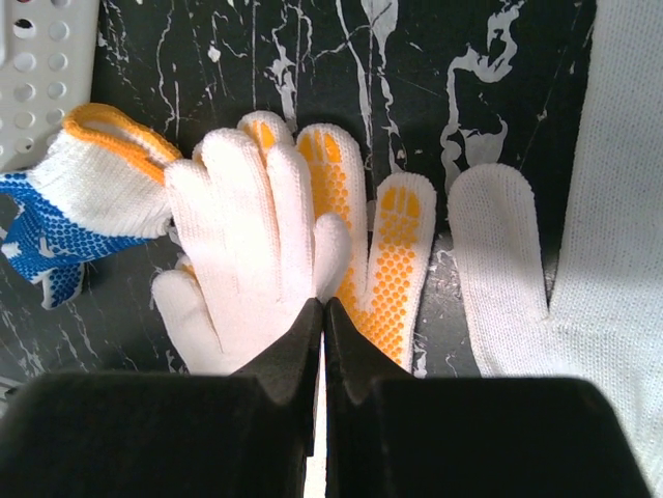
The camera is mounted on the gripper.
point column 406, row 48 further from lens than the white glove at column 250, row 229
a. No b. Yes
a. No

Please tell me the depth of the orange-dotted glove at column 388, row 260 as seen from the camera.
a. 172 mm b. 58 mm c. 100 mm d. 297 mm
a. 172 mm

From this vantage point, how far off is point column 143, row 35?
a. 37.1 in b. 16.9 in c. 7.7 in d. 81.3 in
c. 7.7 in

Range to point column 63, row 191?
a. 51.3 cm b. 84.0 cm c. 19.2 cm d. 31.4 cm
c. 19.2 cm

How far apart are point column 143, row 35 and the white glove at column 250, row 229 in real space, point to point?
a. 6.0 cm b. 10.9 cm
b. 10.9 cm

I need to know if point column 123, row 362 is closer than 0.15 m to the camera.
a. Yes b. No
b. No

